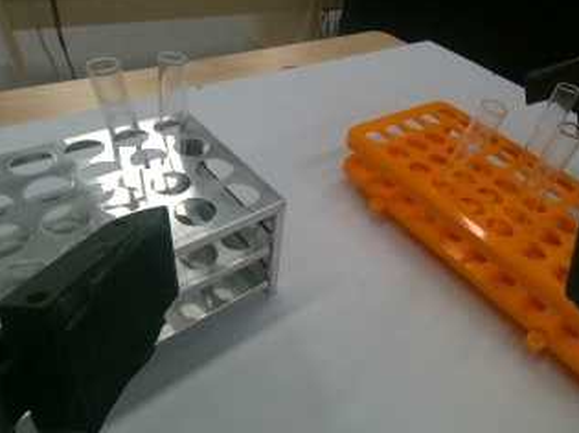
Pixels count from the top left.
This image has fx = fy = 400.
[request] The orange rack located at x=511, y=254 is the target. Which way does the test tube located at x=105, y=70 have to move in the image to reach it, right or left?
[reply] right
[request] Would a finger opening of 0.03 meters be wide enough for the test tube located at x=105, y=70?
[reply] yes
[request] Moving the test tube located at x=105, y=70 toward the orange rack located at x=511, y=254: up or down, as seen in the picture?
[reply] down
